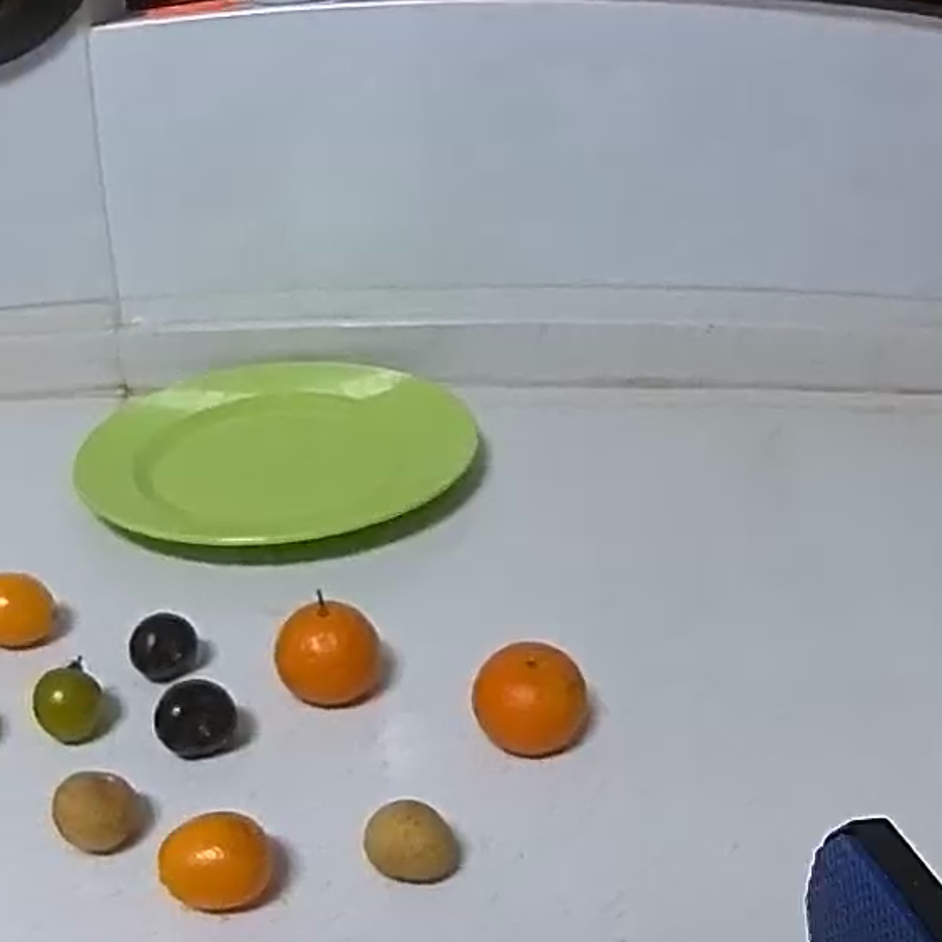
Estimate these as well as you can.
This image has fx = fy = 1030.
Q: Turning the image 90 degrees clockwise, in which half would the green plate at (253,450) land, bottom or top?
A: top
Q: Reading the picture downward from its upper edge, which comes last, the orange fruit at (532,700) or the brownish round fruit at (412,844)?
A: the brownish round fruit
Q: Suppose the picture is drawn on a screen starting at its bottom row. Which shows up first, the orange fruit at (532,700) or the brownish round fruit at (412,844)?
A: the brownish round fruit
